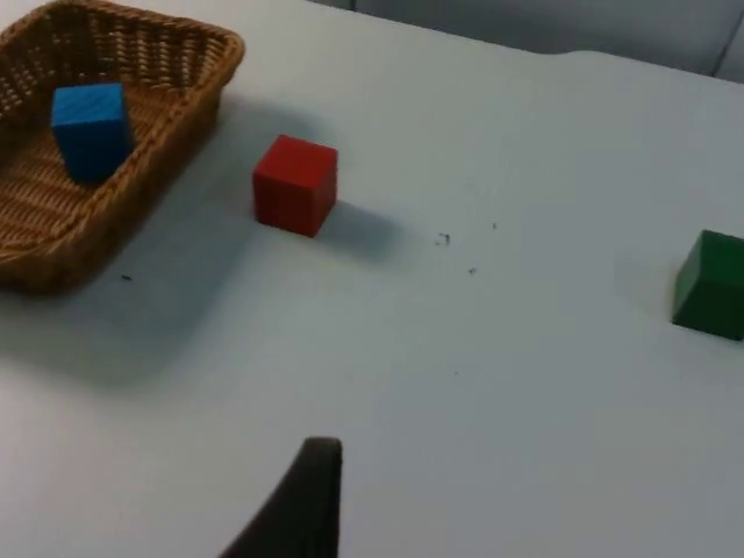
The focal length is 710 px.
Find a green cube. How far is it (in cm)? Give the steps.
Location: (712, 284)
Edge pixels: (707, 230), (707, 333)
Apparent size = 333 − 230 = 103 px
Real size ≈ 7.1 cm
Depth = focal length × real size / apparent size = 710 × 7.1 / 103 = 48.9 cm
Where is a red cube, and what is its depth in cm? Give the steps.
Location: (295, 185)
Edge pixels: (282, 228), (307, 141)
Apparent size = √((307 − 282)² + (228 − 141)²) = 91 px
Real size ≈ 6.8 cm
Depth = focal length × real size / apparent size = 710 × 6.8 / 91 = 53.1 cm
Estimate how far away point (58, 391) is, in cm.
44.6
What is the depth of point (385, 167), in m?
0.602
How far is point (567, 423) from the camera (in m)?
0.445
